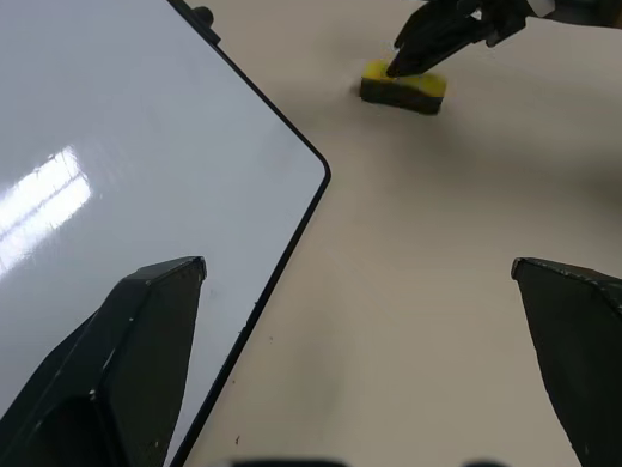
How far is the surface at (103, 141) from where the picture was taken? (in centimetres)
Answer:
approximately 22.8 cm
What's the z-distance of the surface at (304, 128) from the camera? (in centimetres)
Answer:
approximately 36.5 cm
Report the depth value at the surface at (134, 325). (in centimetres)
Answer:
approximately 6.7 cm
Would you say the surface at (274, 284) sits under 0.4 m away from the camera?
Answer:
yes
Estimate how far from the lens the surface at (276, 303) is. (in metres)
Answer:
approximately 0.239 m
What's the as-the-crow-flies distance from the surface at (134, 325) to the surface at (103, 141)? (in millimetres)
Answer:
approximately 186 mm
